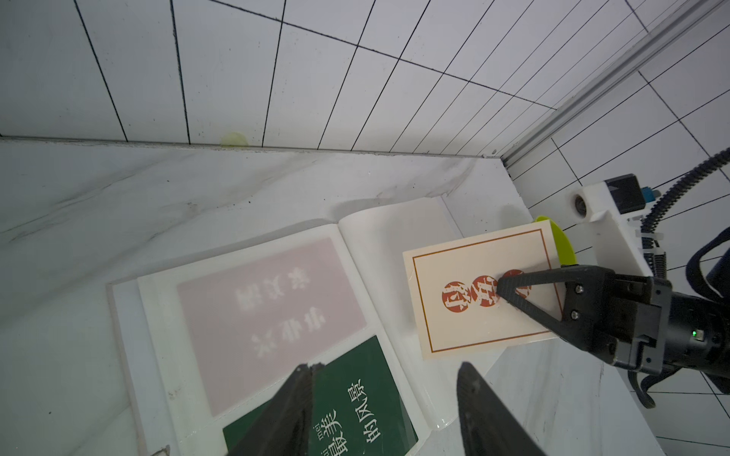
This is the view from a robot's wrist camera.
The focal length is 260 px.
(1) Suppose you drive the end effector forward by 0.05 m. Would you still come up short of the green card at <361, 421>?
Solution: Yes.
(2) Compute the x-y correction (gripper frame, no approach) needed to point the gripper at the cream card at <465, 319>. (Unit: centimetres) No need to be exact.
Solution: It's 8 cm to the right and 9 cm down in the gripper's frame.
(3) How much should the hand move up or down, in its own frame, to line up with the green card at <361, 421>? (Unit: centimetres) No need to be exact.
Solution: The up/down offset of the green card at <361, 421> from the tool axis, in gripper coordinates, is 16 cm down.
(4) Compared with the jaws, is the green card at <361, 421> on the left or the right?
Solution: Left, I think.
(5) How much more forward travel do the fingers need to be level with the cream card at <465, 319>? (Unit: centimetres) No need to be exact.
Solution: I'd say 12 cm.
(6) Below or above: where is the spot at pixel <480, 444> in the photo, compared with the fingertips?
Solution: In the photo, the spot at pixel <480, 444> is below the fingertips.
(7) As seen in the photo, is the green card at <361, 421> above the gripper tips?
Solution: No.
